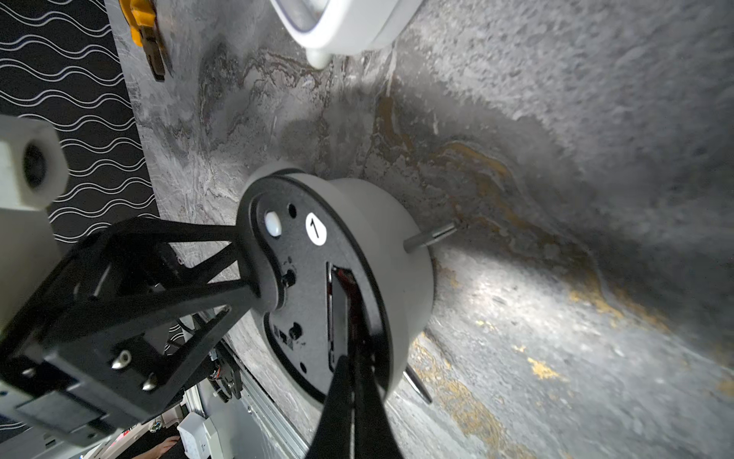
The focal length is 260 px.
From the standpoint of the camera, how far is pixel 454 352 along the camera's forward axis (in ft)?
0.445

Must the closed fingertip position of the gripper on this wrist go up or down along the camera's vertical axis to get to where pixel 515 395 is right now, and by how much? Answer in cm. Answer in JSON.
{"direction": "down", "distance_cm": 2.3}

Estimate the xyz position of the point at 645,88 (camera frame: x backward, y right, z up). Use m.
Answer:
(-0.072, 0.081, 0.036)

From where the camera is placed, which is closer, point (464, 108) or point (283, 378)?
point (464, 108)

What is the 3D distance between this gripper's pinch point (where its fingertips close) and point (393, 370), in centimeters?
1.4

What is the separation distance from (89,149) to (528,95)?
30.24 inches

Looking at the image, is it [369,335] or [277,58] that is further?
[277,58]

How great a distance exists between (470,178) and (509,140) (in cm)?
1.9

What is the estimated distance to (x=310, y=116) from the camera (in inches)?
6.60

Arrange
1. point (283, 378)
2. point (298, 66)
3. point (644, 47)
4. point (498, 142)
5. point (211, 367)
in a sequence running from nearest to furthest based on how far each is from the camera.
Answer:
point (644, 47) → point (498, 142) → point (298, 66) → point (283, 378) → point (211, 367)

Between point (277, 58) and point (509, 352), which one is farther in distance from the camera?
point (277, 58)

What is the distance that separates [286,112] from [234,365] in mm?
412

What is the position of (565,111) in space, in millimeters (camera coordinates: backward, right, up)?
(-84, 69, 34)

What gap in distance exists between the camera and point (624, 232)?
0.082m

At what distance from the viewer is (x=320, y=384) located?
13.5 centimetres

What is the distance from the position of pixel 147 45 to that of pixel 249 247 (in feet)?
1.062

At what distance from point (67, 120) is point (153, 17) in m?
0.388

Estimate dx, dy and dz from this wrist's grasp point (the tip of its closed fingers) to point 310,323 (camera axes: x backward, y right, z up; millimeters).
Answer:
(-34, -23, 4)

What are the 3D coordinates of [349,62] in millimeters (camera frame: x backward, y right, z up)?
(-137, -3, 80)

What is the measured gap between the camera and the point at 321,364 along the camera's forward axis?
131 mm

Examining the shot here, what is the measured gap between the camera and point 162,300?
13.3 cm

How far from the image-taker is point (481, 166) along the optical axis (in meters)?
0.105

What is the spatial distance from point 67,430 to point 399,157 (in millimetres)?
219

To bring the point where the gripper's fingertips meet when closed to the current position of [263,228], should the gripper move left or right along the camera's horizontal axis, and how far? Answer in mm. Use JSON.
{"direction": "left", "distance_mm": 51}

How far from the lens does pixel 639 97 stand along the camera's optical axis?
7.3 centimetres

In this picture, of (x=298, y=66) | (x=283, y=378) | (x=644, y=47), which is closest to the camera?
(x=644, y=47)

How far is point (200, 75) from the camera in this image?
0.869 feet
